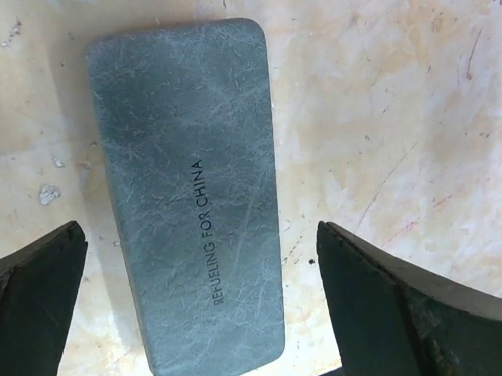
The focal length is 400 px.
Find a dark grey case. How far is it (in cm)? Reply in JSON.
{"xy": [180, 93], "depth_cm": 13.8}
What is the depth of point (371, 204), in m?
0.23
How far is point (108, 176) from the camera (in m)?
0.14
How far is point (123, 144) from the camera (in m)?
0.14
